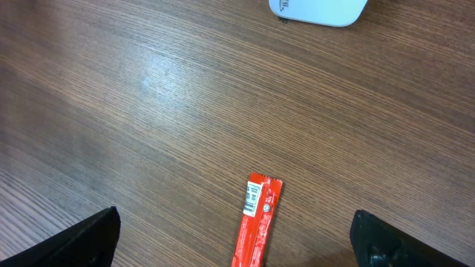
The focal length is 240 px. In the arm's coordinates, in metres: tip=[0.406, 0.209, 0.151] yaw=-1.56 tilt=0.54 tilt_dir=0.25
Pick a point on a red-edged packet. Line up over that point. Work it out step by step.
Red-edged packet: pixel (264, 186)
Where the gripper would land: (257, 181)
Error right in the image ≈ 0.007 m
Error up in the image ≈ -0.005 m
Image right, in the arm's axes = (cos(yaw), sin(yaw)) = (cos(-1.56), sin(-1.56)) = (0.011, -1.000)
Image up, in the arm's axes = (-sin(yaw), cos(yaw)) = (1.000, 0.011)
Move = error right · image right + error up · image up = 0.007 · (0.011, -1.000) + (-0.005) · (1.000, 0.011) = (-0.005, -0.007) m
Target = tip + move = (0.406, 0.209) + (-0.005, -0.007) = (0.401, 0.202) m
Distance to move = √((-0.005)² + (-0.007)²) = 0.009 m
Already lined up (within 0.02 m)? 0.009 < 0.02, so yes
